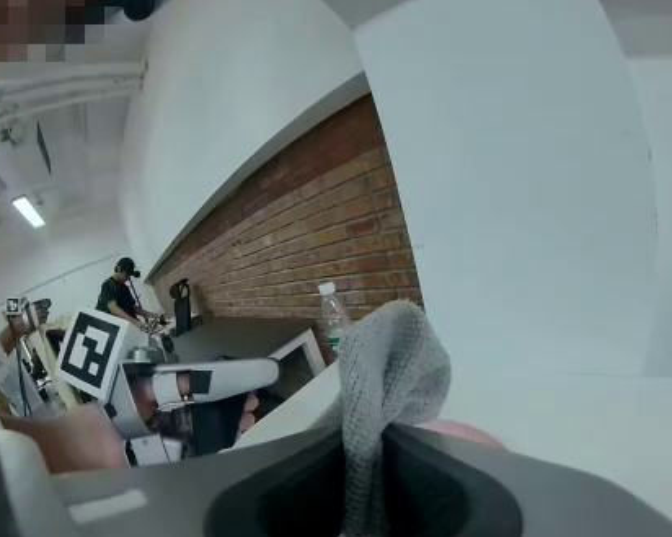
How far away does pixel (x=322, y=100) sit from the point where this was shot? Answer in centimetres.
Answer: approximately 57.9 centimetres
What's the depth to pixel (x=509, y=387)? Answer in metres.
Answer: approximately 0.331 metres
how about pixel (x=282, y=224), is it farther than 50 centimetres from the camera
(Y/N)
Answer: Y
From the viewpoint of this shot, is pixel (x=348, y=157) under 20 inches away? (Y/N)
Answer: N
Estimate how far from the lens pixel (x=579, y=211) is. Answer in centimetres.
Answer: approximately 24.6 centimetres
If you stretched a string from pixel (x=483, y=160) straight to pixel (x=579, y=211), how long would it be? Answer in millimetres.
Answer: approximately 160 millimetres
